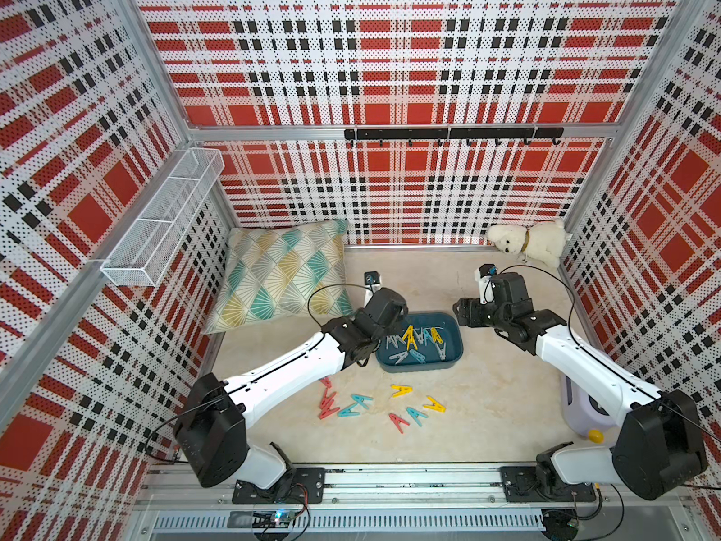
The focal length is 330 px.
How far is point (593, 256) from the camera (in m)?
1.08
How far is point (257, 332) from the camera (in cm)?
101.1
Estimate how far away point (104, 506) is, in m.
0.66
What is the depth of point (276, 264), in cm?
96.1
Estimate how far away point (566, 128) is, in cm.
90.6
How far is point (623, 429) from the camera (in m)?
0.44
